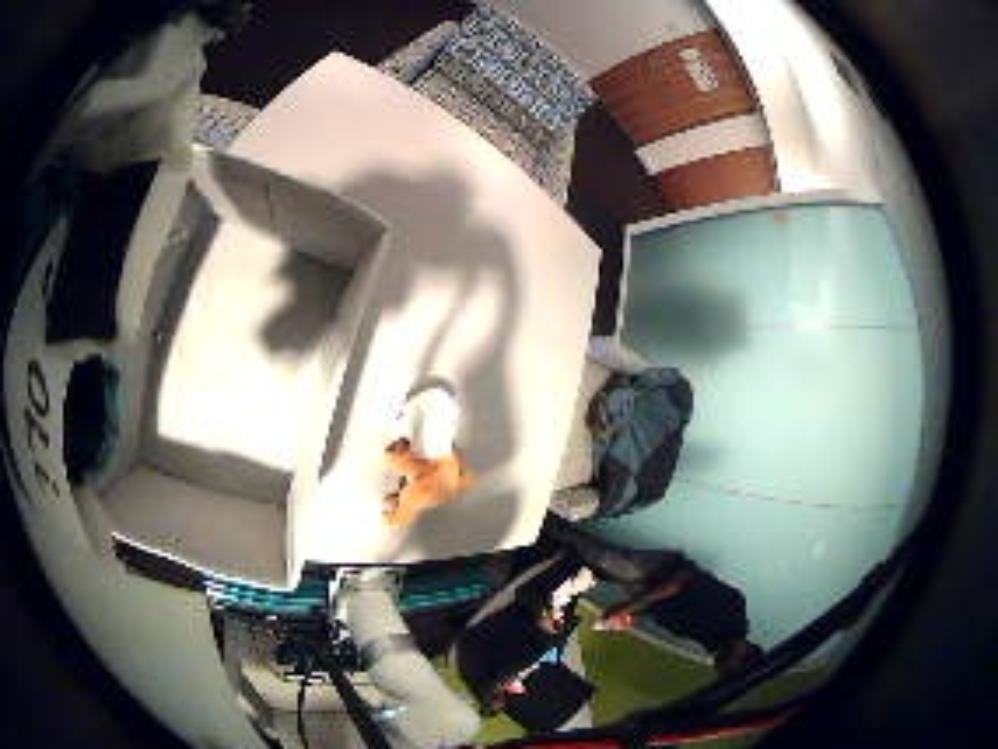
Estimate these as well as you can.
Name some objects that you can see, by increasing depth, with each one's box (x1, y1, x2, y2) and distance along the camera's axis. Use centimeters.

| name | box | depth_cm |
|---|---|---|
| orange and white plush toy | [382, 385, 476, 528] | 31.7 |
| dark gray bag | [585, 368, 693, 518] | 125.7 |

